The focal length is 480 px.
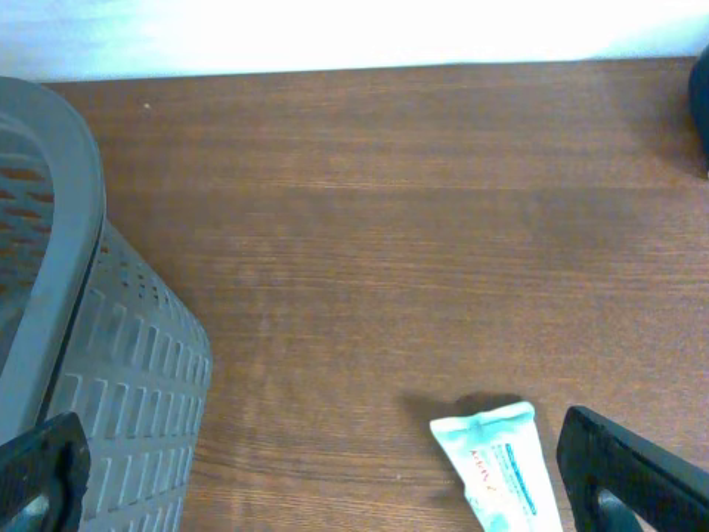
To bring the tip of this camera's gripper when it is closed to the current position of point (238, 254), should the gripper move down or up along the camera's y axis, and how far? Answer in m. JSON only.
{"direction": "up", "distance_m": 0.045}

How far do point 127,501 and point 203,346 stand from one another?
15.0 cm

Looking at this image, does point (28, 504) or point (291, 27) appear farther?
point (291, 27)

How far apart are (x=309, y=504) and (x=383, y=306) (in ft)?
0.58

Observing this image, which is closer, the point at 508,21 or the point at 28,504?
the point at 28,504

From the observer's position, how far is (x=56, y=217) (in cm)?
17.4

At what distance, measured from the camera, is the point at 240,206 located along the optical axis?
493 millimetres

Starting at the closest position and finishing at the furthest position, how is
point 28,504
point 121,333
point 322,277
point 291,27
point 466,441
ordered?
point 28,504, point 121,333, point 466,441, point 322,277, point 291,27

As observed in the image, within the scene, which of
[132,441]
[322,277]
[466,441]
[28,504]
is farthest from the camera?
[322,277]

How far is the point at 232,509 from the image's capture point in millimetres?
393

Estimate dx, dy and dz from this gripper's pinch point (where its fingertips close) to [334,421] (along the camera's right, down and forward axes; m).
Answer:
(-0.011, 0.100, 0.316)

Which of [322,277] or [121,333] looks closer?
[121,333]

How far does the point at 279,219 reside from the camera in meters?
0.48

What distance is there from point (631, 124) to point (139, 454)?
1.686 feet

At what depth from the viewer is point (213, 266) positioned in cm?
47.2

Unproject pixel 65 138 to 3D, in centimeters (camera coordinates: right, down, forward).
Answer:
(-11.7, -5.2, 18.7)

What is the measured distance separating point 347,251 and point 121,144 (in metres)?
0.30

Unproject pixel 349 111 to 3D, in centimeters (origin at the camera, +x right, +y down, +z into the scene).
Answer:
(-0.6, -16.7, 51.9)

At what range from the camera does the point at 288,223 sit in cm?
48.1

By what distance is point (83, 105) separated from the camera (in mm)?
562

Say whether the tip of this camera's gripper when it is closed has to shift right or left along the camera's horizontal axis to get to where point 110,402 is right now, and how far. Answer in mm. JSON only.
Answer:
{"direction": "left", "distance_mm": 118}

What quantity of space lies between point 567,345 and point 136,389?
1.115 feet

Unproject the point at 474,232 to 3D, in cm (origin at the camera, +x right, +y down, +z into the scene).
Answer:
(11.3, -3.1, 45.9)

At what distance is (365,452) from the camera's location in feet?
1.31

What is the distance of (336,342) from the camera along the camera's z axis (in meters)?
0.43

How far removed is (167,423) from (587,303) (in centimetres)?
35.5

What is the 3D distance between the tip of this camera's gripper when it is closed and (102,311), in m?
0.16
